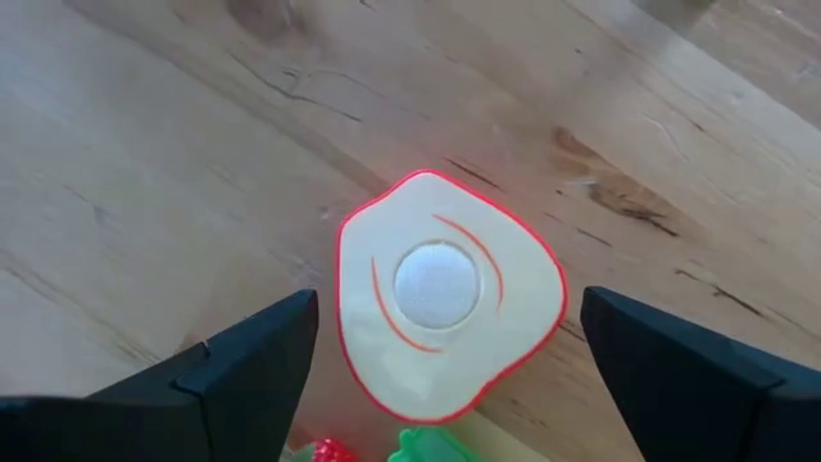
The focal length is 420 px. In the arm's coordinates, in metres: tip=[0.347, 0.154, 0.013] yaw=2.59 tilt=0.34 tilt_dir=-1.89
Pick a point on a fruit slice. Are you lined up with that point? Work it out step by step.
Fruit slice: at (449, 295)
Spot straight below the gripper: (458, 301)
Error right in the image ≈ -0.002 m
Error up in the image ≈ 0.003 m
Image right, in the arm's axes = (cos(yaw), sin(yaw)) = (cos(2.59), sin(2.59)) = (-0.852, 0.524)
Image up, in the arm's axes = (-sin(yaw), cos(yaw)) = (-0.524, -0.852)
Move = error right × image right + error up × image up = -0.002 × (-0.852, 0.524) + 0.003 × (-0.524, -0.852) = (0.000, -0.004) m
Target = tip + move = (0.347, 0.154) + (0.000, -0.004) = (0.347, 0.150) m
Length of the move = √(0.000² + (-0.004)²) = 0.004 m
Lined up (within 0.02 m)? 0.004 < 0.02, so yes
